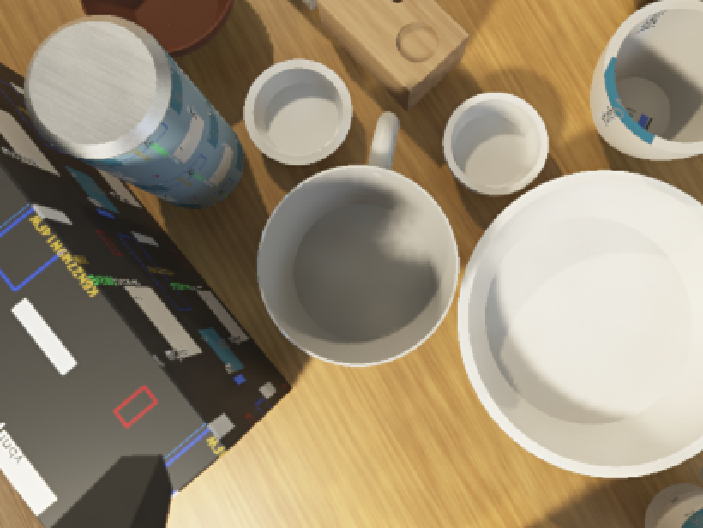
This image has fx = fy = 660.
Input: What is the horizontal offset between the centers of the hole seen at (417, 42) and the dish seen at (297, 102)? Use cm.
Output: 6.9
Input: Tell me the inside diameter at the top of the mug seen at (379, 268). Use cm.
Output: 8.5
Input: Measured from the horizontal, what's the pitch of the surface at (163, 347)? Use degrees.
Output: 90
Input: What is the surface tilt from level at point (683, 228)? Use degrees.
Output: 68
